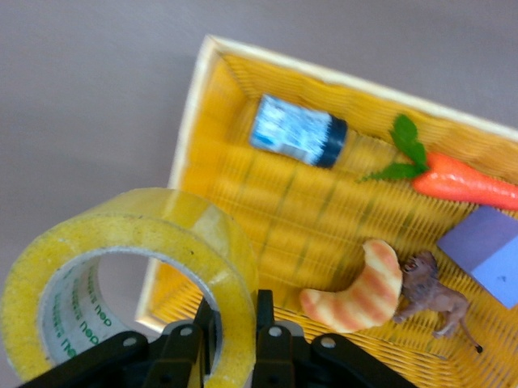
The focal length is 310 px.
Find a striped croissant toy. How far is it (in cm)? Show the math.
Location: (360, 307)
Endpoints: (322, 323), (398, 264)
Apparent size = sqrt((398 - 322)^2 + (323 - 264)^2) = 96 px
Actual size ≈ 10.2 cm
Distance from the camera = focal length * actual size / apparent size = 310 * 10.2 / 96 = 32.9 cm
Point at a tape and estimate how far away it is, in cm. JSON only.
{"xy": [57, 315], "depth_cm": 13.4}
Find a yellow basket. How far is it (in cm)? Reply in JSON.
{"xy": [308, 217], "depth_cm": 33.7}
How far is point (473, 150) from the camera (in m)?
0.28
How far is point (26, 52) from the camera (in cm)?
31.1
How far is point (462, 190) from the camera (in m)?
0.29
